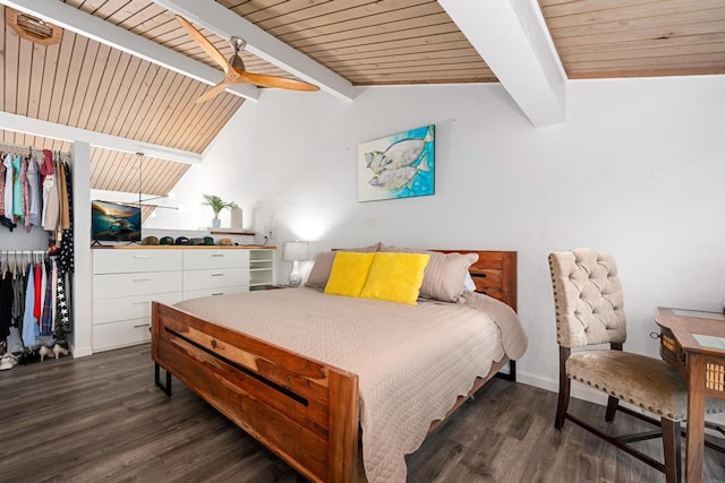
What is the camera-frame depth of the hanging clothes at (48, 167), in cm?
293.0
